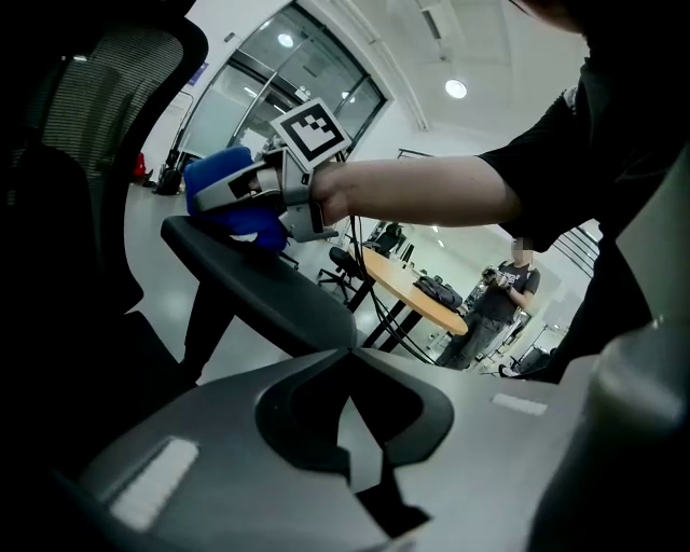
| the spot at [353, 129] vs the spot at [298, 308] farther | The spot at [353, 129] |
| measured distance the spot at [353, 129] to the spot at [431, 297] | 4.50 metres |
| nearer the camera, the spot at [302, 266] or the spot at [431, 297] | The spot at [431, 297] |
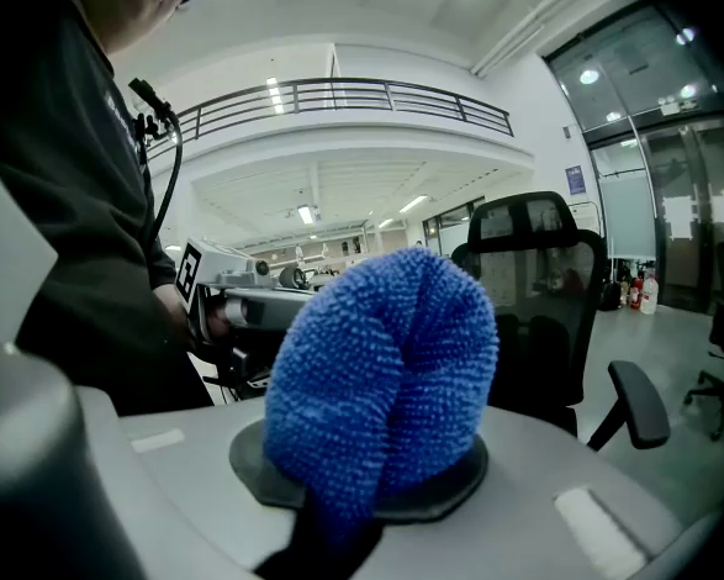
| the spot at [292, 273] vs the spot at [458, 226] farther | The spot at [458, 226] |
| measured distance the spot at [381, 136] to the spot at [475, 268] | 2.10 metres |
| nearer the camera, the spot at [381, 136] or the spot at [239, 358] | The spot at [239, 358] |
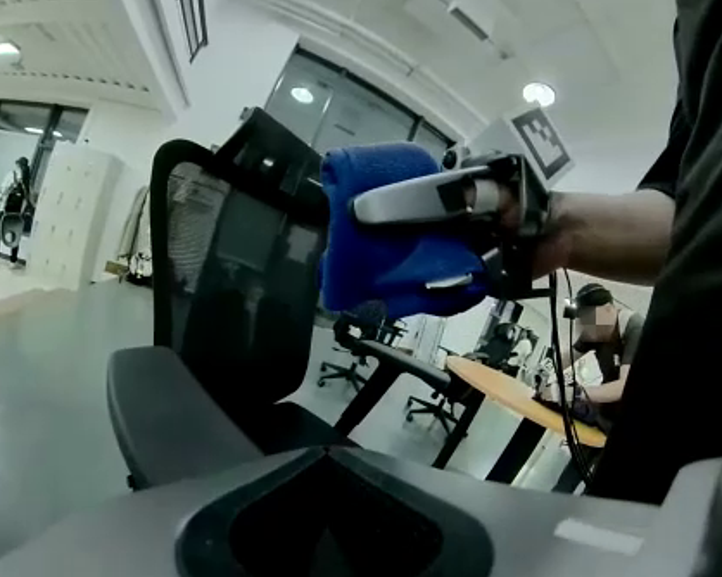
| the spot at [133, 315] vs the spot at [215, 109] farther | The spot at [215, 109] |
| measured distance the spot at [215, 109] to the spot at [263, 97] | 0.71 metres |
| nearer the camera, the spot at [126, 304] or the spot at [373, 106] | The spot at [126, 304] |
